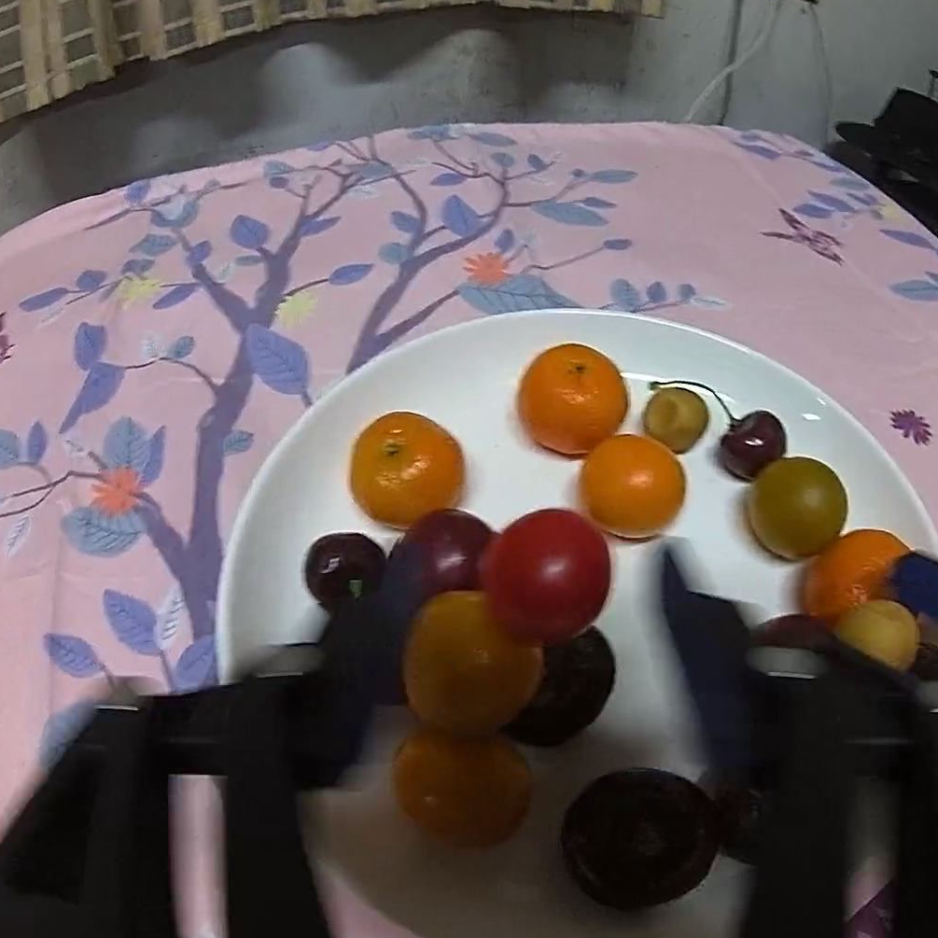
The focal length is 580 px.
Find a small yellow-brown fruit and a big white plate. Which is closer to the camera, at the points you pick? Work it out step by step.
Small yellow-brown fruit: pixel (674, 418), depth ≈ 23.1 cm
Big white plate: pixel (281, 506), depth ≈ 18.6 cm
Compare the depths: 18.6 < 23.1
Closer to the camera: big white plate
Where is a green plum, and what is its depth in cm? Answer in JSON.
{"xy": [796, 506], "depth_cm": 18.8}
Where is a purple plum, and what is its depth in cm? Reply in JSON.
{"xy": [448, 548], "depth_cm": 16.2}
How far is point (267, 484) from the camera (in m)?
0.185
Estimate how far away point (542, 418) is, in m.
0.222
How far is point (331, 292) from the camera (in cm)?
30.0
